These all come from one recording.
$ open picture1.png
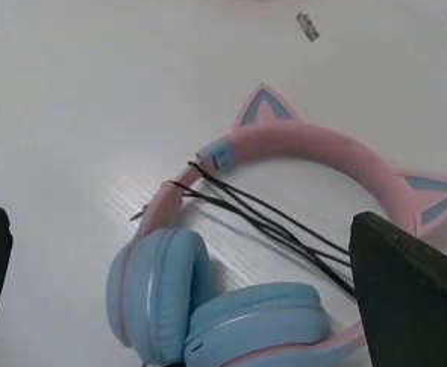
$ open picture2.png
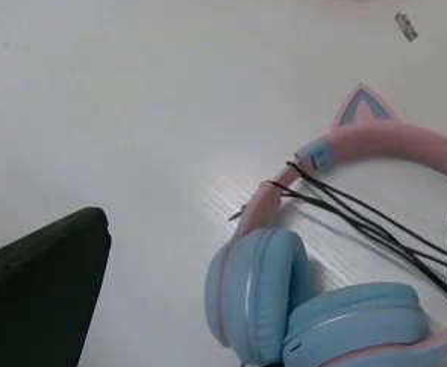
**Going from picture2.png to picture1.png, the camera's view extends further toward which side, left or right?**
right

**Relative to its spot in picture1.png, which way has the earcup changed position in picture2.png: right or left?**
right

